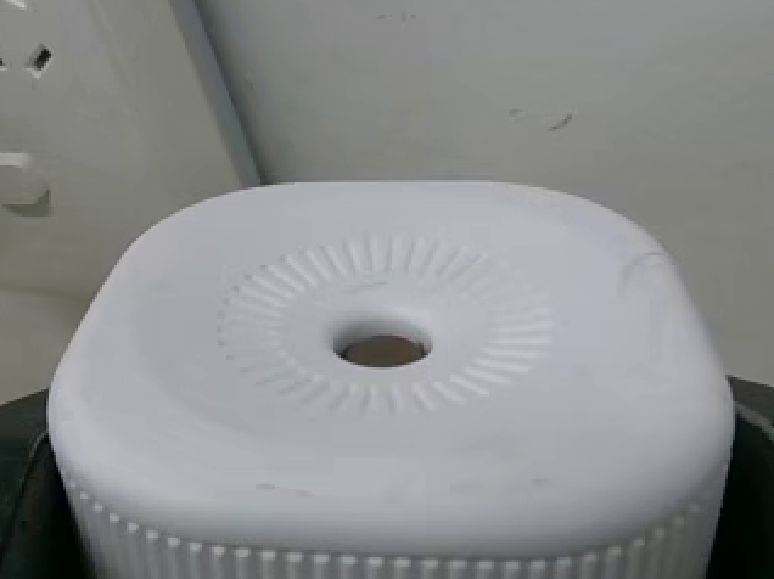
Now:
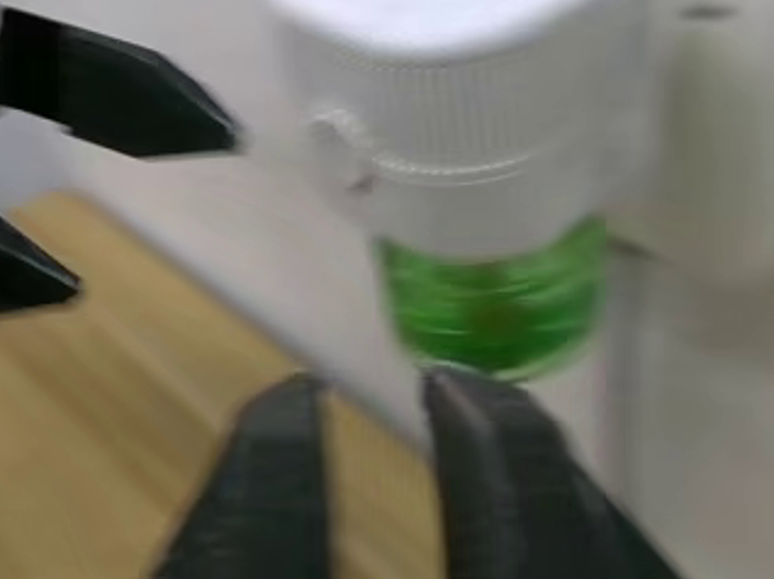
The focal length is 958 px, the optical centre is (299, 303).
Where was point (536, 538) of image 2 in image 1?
on the gripper
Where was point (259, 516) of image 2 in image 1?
on the gripper
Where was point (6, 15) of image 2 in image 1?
out of view
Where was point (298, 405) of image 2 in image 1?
on the gripper
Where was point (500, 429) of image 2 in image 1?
on the gripper
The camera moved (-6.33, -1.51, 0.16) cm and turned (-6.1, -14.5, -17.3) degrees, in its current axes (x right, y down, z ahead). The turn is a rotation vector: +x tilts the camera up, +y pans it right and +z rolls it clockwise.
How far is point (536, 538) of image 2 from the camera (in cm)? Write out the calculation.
Same point in image 1: it moves with the camera, so can't triangulate
Depth by eye ≈ 6.9 cm
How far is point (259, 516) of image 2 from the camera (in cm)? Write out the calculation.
Same point in image 1: it moves with the camera, so can't triangulate
Depth by eye ≈ 7.1 cm
